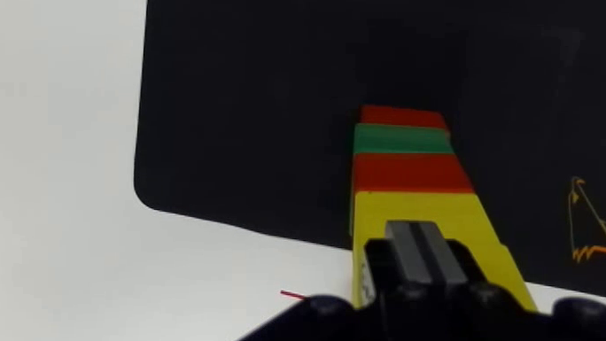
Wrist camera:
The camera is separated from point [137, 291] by 19 inches.
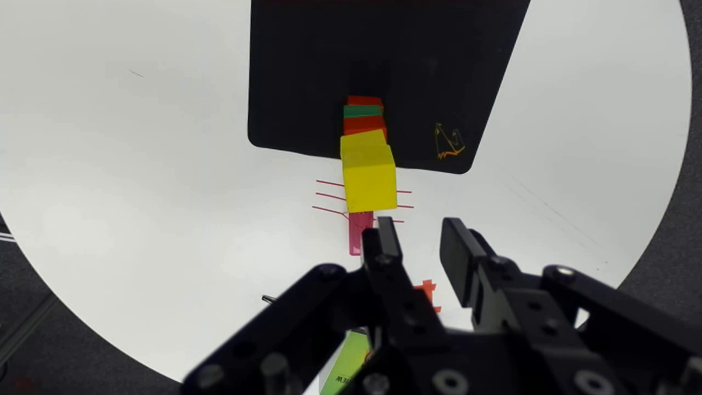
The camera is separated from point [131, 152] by 25 inches.
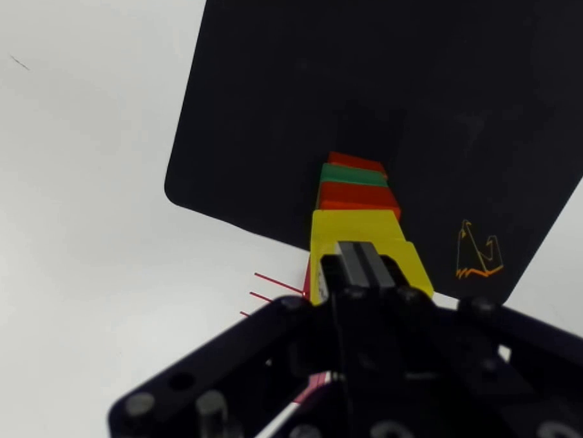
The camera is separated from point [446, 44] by 16 inches.
